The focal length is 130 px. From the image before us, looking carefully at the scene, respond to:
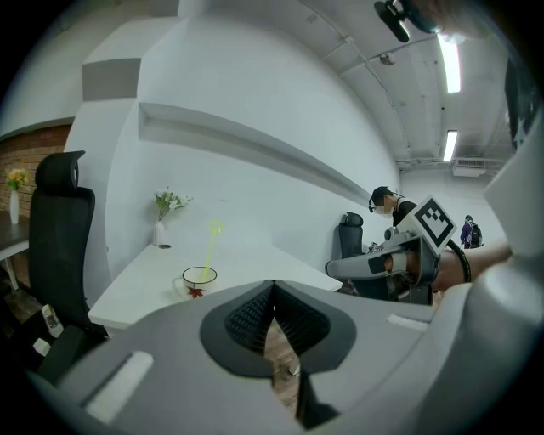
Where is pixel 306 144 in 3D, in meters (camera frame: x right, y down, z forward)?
(0.246, -0.518, 0.832)

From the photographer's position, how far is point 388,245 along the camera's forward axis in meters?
0.16

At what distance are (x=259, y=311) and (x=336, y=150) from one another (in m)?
1.30

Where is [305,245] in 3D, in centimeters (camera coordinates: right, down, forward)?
(30.6, 26.7, 113.8)

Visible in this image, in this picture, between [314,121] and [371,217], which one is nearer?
[314,121]

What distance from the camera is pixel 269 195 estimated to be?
89.7 cm

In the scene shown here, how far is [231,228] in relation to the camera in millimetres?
787

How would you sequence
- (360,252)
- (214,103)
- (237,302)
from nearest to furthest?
(237,302)
(214,103)
(360,252)

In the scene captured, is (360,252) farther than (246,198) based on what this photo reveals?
Yes

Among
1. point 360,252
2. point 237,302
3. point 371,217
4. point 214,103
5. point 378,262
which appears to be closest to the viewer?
point 237,302

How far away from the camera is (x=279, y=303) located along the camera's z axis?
90 mm

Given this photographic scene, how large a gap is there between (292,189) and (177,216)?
81.6 cm

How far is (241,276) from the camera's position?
0.44 meters

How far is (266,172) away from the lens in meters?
0.87

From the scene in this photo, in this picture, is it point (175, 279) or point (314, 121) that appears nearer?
point (175, 279)

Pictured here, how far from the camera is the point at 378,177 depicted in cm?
171.8

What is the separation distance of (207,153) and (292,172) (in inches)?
24.71

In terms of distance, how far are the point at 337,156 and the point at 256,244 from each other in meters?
1.04

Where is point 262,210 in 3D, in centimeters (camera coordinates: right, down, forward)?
(-6.8, -4.6, 88.2)

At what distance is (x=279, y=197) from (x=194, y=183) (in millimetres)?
574

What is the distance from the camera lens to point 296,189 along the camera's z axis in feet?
3.33

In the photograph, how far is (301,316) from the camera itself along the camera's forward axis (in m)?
0.07

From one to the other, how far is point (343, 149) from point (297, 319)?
1440mm
